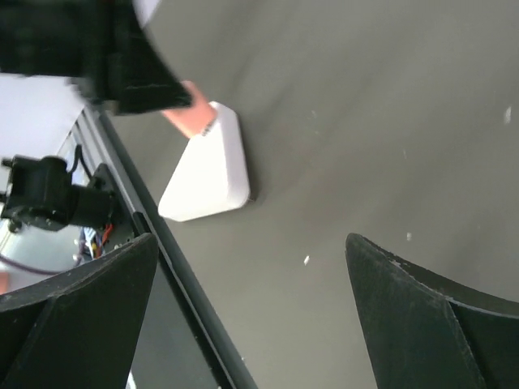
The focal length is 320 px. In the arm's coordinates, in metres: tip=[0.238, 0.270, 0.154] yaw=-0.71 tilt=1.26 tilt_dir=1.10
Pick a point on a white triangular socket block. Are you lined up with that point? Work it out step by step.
White triangular socket block: at (208, 184)
Going straight down, the gripper lands at: (358, 265)
Error right in the image ≈ -0.138 m
Error up in the image ≈ 0.088 m
Image right, in the arm's axes = (cos(yaw), sin(yaw)) = (cos(-0.71), sin(-0.71)) = (0.758, -0.652)
Image up, in the arm's axes = (-sin(yaw), cos(yaw)) = (0.652, 0.758)
Move = error right × image right + error up × image up = -0.138 × (0.758, -0.652) + 0.088 × (0.652, 0.758) = (-0.047, 0.157) m
Goal = tip + move = (0.238, 0.270) + (-0.047, 0.157) = (0.191, 0.427) m
Distance to move = √((-0.047)² + 0.157²) = 0.164 m
Lined up (within 0.02 m)? 0.164 ≥ 0.02, so no
